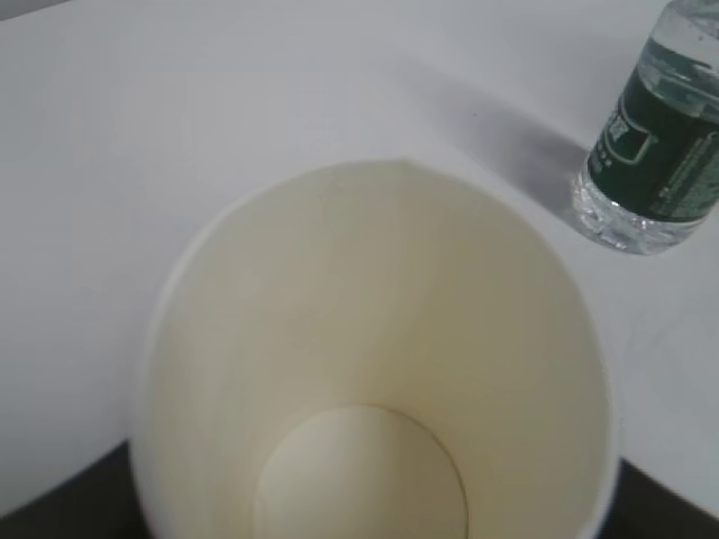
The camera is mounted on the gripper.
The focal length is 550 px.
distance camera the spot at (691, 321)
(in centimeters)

Around 24.2 cm

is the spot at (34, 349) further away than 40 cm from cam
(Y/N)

N

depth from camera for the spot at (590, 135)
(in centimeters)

Around 32.3 cm

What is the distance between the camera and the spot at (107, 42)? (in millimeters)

Around 347 mm

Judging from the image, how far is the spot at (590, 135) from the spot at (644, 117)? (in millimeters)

Around 100 mm

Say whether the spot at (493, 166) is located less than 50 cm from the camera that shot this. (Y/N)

Y

